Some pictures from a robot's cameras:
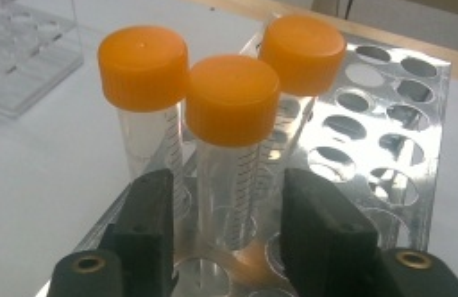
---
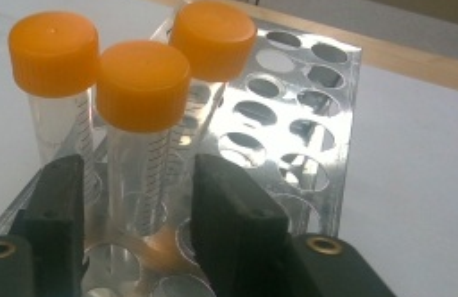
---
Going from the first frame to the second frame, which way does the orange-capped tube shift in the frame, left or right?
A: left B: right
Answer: A
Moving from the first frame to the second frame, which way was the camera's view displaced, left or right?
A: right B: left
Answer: A
